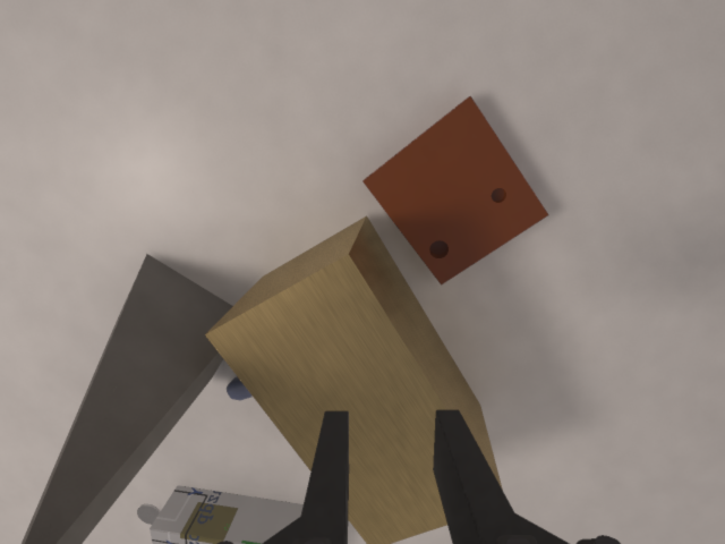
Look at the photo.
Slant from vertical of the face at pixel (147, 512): 89 deg
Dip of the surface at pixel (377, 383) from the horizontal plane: 0 deg
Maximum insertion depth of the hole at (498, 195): 0.5cm
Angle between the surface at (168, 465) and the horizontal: 0 deg
